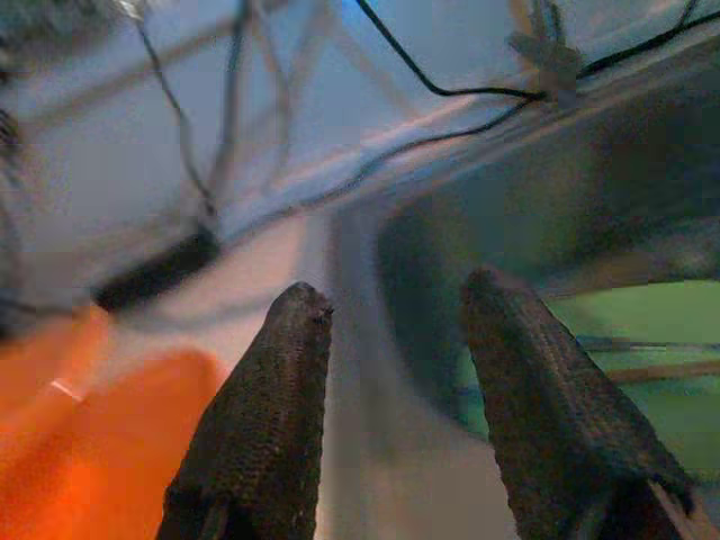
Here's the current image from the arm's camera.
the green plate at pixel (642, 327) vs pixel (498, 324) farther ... The green plate at pixel (642, 327).
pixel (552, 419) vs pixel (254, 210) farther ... Pixel (254, 210).
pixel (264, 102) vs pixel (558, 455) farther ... Pixel (264, 102).
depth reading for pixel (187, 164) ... 471 millimeters.
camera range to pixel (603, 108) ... 410 millimeters.
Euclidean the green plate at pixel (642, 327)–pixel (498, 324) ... 362 millimeters.
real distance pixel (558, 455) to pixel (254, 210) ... 479 millimeters.
